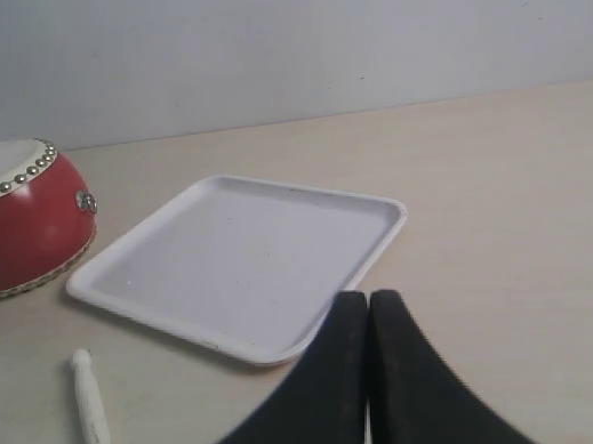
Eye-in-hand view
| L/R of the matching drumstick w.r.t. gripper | left |
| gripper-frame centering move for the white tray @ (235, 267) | left: 10.6 cm, down: 16.9 cm |
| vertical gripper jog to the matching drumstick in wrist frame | down: 20.2 cm |
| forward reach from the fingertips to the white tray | 32.5 cm |
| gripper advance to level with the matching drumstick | 17.6 cm |
